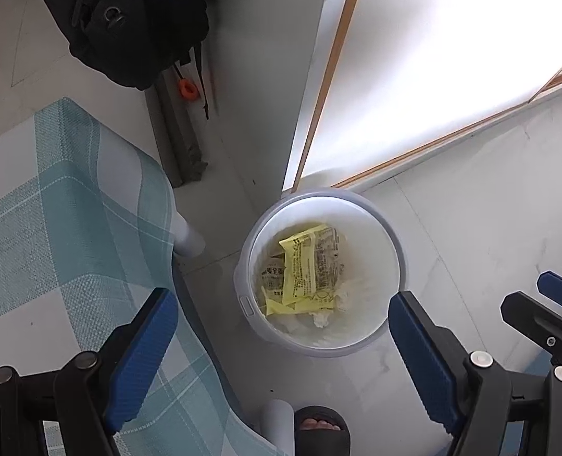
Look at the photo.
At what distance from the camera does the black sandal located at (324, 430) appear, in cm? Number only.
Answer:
47
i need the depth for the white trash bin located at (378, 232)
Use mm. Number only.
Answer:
408
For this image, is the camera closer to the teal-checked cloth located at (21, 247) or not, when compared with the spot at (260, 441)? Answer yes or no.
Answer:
Yes.
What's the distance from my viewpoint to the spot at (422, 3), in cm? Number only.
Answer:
17
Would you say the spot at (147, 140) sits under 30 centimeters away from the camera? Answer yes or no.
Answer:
No.
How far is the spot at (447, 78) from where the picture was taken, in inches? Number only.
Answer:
12
